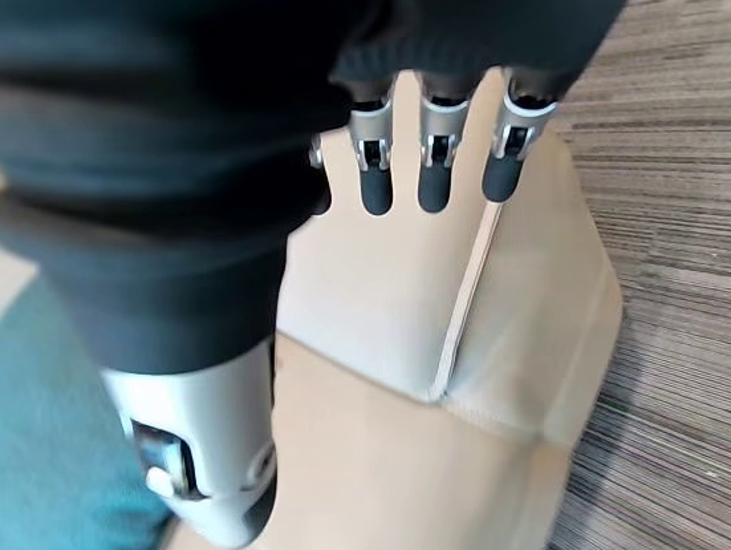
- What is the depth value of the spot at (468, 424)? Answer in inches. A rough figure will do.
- Looks like 13 inches.
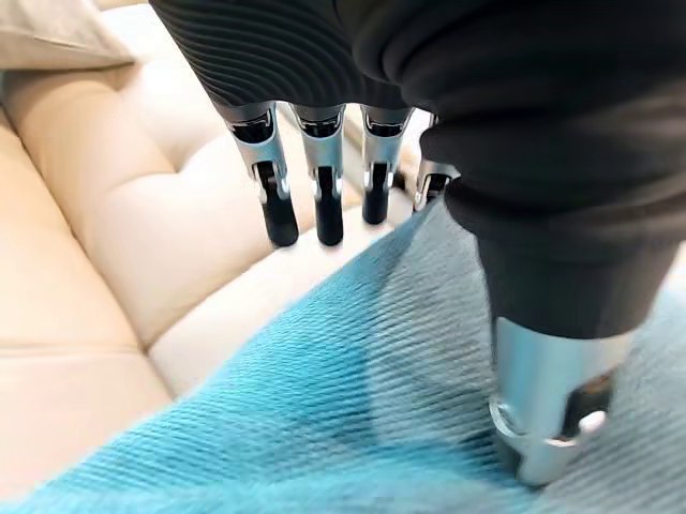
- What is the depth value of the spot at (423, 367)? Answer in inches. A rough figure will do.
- Looks like 4 inches.
